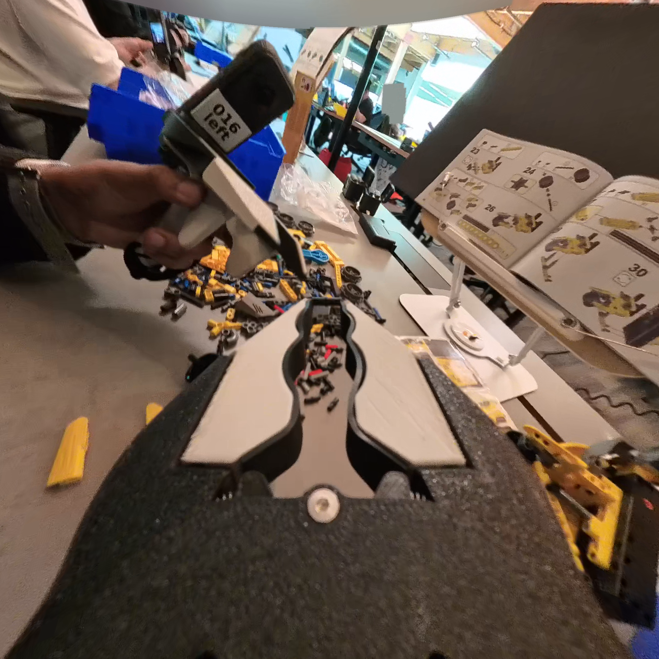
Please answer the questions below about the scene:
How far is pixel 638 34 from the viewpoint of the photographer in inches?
11.68

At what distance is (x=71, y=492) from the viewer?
0.528 ft

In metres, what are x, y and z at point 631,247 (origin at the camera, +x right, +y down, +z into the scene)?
(0.276, -0.075, 0.253)

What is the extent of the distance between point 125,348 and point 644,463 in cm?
43.9

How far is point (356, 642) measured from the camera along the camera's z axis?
3.8cm

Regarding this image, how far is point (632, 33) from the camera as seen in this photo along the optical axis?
0.300 metres

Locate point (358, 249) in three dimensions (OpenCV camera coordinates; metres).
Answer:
(0.061, -0.167, 0.579)

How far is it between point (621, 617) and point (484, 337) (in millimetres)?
364

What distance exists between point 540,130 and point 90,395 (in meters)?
0.539

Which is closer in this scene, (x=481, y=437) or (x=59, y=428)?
(x=481, y=437)

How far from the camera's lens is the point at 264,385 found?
8.3 cm

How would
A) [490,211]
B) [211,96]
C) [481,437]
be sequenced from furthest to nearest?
[490,211] > [211,96] > [481,437]

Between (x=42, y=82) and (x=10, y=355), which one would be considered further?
(x=42, y=82)

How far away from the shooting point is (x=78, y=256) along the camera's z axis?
0.257 metres

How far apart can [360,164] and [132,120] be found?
5.156 metres

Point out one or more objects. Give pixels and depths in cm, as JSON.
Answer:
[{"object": "open instruction booklet", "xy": [517, 199], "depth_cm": 33.1}]

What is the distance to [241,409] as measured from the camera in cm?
7.6

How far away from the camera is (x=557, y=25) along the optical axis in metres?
0.357
